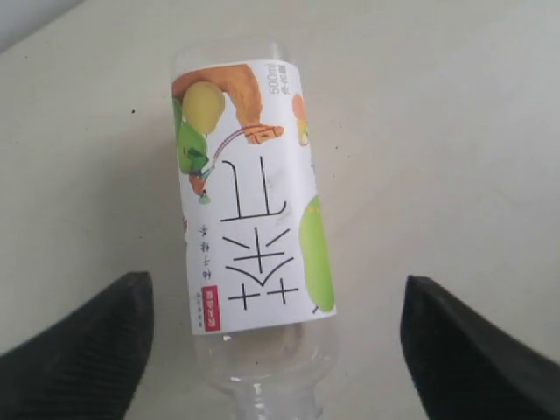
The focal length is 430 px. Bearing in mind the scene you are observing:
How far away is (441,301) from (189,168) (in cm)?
11.6

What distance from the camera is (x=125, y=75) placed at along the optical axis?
25.1 centimetres

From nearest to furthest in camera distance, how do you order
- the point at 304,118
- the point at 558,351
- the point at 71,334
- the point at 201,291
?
the point at 71,334, the point at 201,291, the point at 304,118, the point at 558,351

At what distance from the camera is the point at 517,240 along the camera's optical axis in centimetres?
23.7

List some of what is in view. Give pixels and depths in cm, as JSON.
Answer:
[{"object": "bottle", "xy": [250, 201], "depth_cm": 17.3}]

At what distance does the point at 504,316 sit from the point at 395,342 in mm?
59

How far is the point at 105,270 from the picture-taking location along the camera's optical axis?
0.23m

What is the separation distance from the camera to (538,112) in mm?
255

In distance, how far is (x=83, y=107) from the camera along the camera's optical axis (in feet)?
0.81

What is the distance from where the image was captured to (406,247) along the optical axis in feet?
0.77

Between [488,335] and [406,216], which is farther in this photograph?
[406,216]

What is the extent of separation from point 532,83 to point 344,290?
16.8 cm

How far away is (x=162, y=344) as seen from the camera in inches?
8.61

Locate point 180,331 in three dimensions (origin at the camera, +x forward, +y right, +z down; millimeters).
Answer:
(220, -50, 72)

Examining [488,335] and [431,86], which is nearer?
[488,335]

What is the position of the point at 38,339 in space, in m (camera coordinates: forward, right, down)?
(0.081, -0.045, 0.028)

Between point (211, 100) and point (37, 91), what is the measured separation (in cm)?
12.7

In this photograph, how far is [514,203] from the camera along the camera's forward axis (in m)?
0.24
